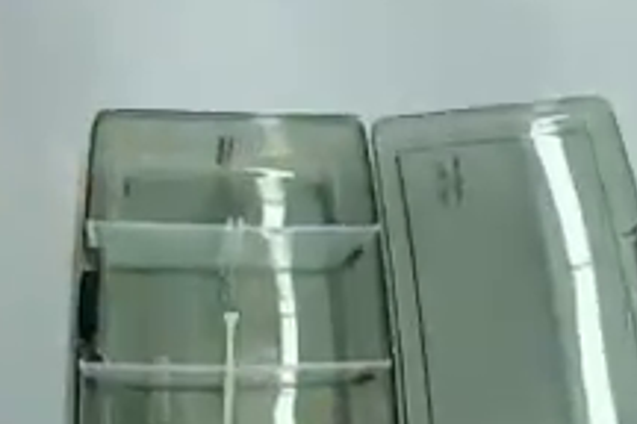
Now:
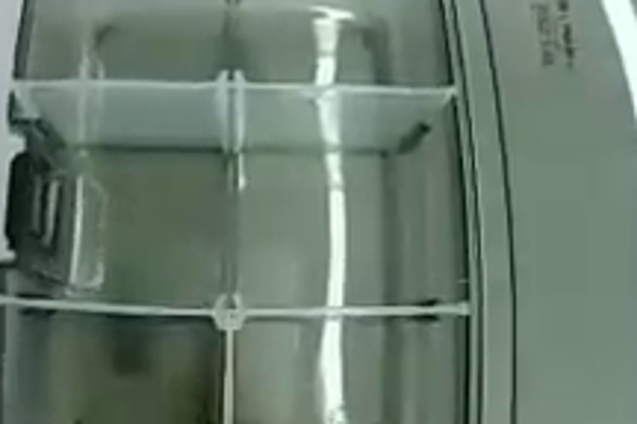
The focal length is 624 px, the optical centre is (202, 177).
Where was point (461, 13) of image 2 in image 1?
[383, 173]
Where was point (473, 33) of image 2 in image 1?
[391, 187]
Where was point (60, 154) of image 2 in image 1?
[106, 273]
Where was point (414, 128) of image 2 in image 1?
[351, 252]
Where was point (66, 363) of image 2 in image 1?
out of view
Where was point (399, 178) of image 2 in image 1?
[342, 286]
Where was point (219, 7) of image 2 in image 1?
[214, 169]
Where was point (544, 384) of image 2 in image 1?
[453, 417]
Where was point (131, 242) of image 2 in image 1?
[153, 340]
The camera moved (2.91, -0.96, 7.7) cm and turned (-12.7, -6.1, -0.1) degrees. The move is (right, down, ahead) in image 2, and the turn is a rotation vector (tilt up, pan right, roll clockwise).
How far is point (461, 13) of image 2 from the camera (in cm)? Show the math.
In image 1: (383, 173)
Lens distortion: too large to triangulate
Depth by eye ~ 16.5 cm
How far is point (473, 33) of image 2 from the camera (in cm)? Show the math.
In image 1: (391, 187)
Lens distortion: too large to triangulate
Depth by eye ~ 16.5 cm
